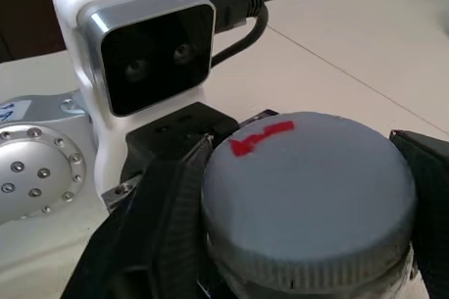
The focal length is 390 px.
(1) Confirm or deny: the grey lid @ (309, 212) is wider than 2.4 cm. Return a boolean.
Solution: true
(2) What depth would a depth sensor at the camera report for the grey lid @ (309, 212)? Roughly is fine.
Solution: 8 cm
